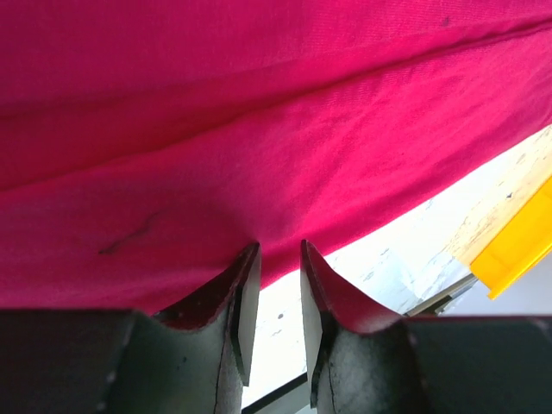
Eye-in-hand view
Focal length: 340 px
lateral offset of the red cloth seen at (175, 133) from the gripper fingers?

left: 1 inch

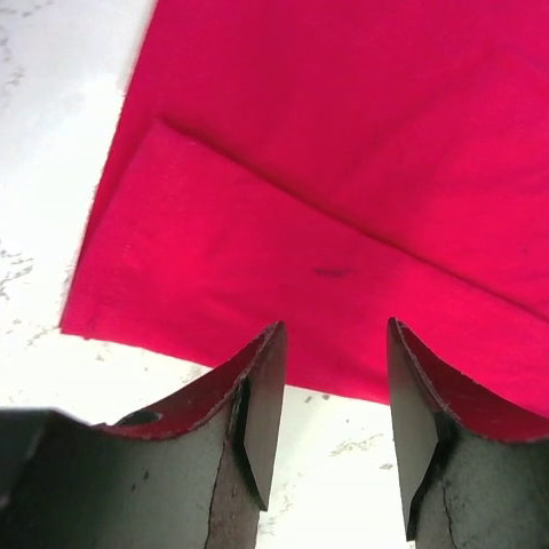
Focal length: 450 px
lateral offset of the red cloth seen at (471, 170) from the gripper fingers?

right: 3 inches

